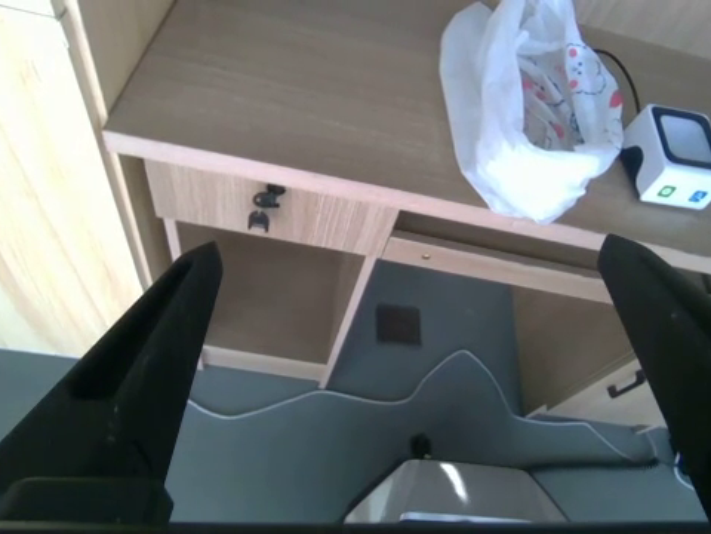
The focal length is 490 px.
Is the gap between the camera and pixel 265,292 smaller than 600 mm? Answer: Nope.
Is the gap between the camera and pixel 117,264 smaller than 1000 mm? Answer: Yep.
Is the gap between the camera and pixel 36,447 smaller than 30 mm? Answer: Nope.
Is the gap between the camera and pixel 581,203 smaller than 1000 mm? Answer: Yep.
Is the gap between the camera and pixel 289,104 smaller than 1200 mm? Answer: Yep.
Is the gap between the camera and pixel 334,447 smaller than 2100 mm? Answer: Yep.
